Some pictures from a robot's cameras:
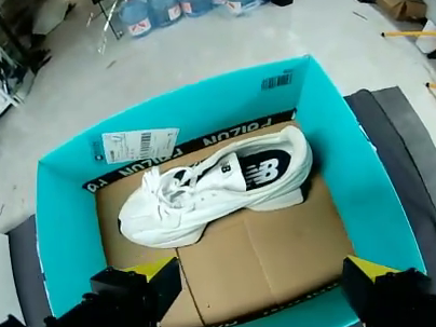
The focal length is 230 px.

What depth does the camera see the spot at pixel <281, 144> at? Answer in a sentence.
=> I'd estimate 28.4 cm.
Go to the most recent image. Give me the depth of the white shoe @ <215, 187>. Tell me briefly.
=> Close to 25.0 cm.
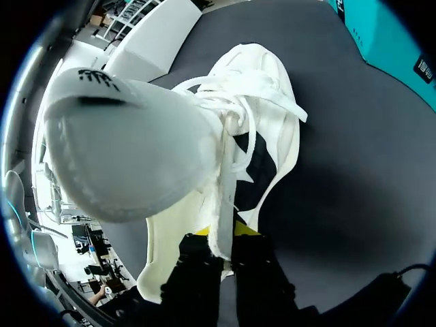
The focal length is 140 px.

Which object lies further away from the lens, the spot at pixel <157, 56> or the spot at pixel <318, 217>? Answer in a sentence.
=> The spot at pixel <157, 56> lies farther out.
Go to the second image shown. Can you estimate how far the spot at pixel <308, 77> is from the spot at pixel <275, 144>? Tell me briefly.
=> Approximately 12.1 cm.
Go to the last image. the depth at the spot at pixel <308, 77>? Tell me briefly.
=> Around 14.1 cm.
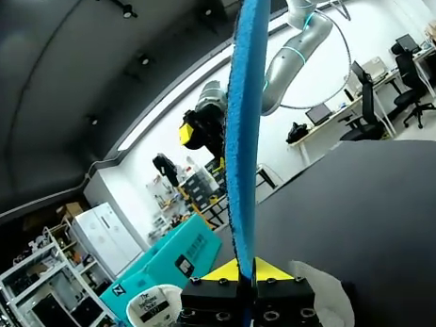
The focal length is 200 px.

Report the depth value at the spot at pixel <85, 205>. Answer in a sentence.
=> The depth is 343.5 cm.
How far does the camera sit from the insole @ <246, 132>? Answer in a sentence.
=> It's 6.9 cm away.
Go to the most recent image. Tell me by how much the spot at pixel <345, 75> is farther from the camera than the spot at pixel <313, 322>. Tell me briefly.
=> Roughly 260.9 cm.
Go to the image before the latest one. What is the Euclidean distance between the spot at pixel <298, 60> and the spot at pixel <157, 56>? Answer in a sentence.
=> They're about 29.3 cm apart.
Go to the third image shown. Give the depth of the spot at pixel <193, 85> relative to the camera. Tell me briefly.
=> Roughly 335.1 cm.
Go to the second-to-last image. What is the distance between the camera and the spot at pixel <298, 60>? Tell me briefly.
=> About 14.6 cm.
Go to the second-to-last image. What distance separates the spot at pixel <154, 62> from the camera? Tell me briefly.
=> Somewhere near 22.6 cm.
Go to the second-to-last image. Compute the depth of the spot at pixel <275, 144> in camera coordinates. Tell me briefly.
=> About 12.6 cm.
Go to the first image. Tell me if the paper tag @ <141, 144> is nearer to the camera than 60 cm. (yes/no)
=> yes
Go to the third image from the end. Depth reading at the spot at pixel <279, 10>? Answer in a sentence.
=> Its depth is about 174.9 cm.
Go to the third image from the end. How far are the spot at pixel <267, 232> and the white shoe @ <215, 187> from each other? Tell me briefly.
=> 12.1 cm or so.
